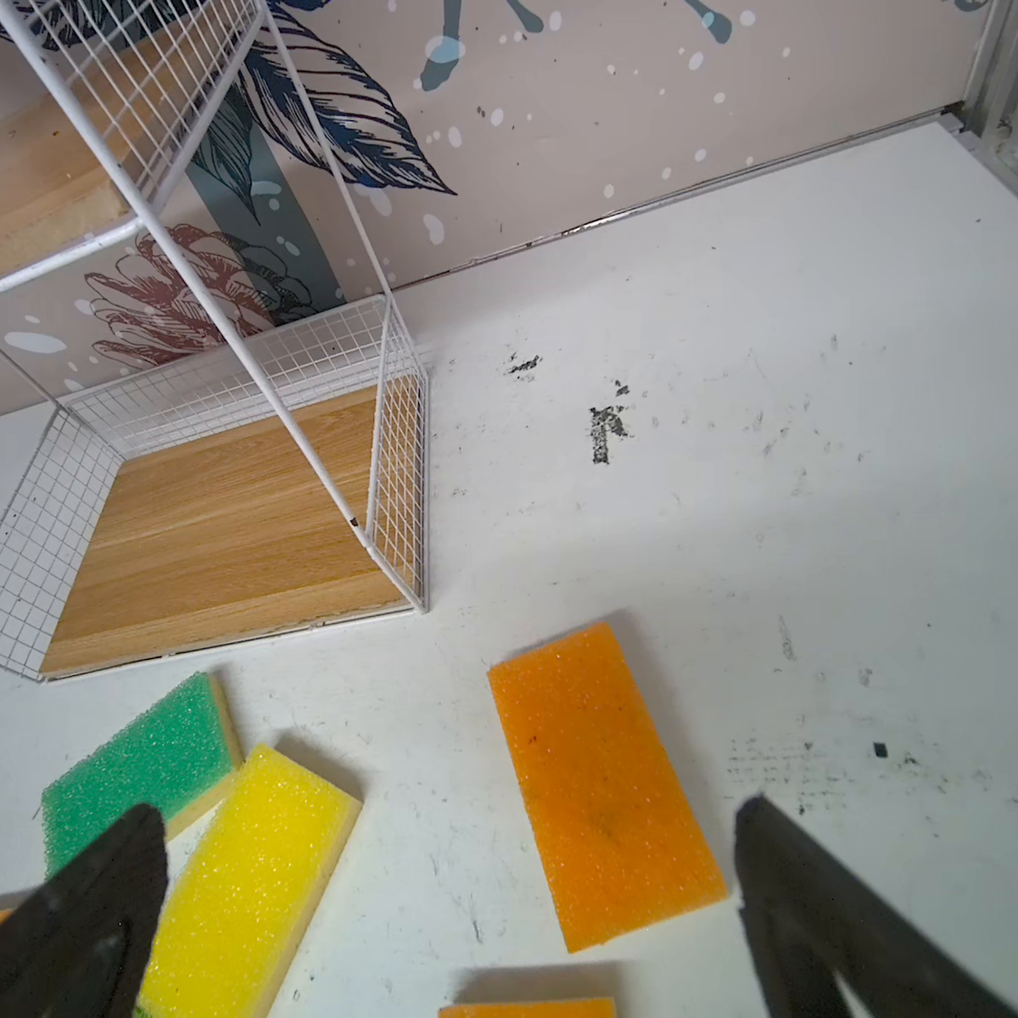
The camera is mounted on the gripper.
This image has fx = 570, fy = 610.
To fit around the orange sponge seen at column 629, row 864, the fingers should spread 6.6 centimetres.
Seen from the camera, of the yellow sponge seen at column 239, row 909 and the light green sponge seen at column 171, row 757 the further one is the light green sponge.
